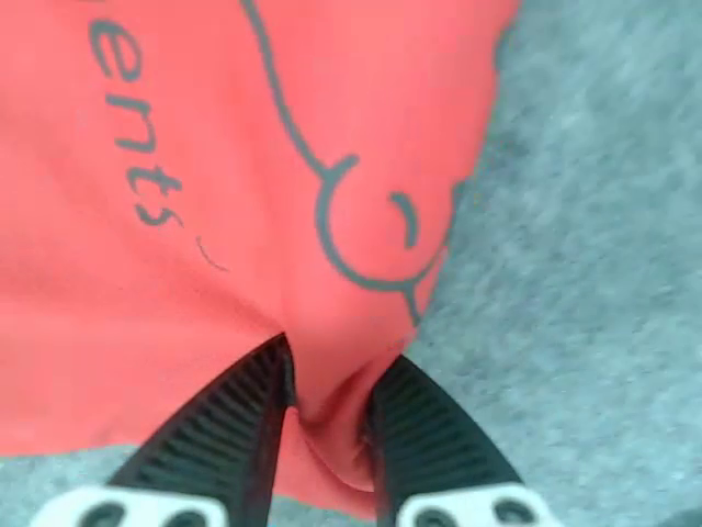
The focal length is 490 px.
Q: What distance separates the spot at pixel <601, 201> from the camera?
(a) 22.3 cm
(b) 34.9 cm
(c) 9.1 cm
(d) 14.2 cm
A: (d) 14.2 cm
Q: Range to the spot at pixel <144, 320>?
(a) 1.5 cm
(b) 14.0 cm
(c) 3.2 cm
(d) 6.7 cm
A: (b) 14.0 cm
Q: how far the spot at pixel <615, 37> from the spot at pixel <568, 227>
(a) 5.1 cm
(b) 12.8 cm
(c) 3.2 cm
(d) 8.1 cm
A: (a) 5.1 cm
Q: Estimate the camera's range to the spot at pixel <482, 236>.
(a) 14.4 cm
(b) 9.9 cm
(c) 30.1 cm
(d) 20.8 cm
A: (a) 14.4 cm
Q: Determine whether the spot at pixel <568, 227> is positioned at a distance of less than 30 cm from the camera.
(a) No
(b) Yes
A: (b) Yes
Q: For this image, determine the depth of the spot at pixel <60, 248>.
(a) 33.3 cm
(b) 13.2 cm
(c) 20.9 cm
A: (b) 13.2 cm
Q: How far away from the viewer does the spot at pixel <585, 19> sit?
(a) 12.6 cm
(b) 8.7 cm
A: (a) 12.6 cm
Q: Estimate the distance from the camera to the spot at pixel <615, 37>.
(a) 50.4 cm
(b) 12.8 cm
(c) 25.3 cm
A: (b) 12.8 cm
